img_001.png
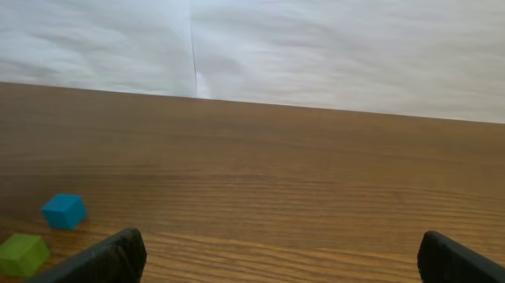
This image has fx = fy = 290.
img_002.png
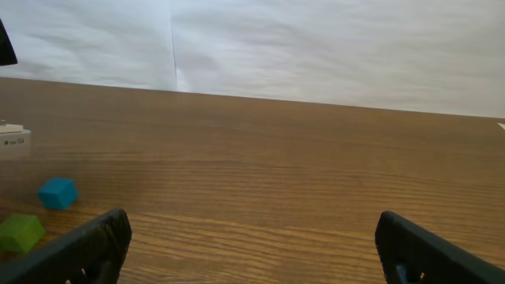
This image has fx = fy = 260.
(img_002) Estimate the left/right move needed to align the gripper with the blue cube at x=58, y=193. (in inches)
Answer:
left 9.2
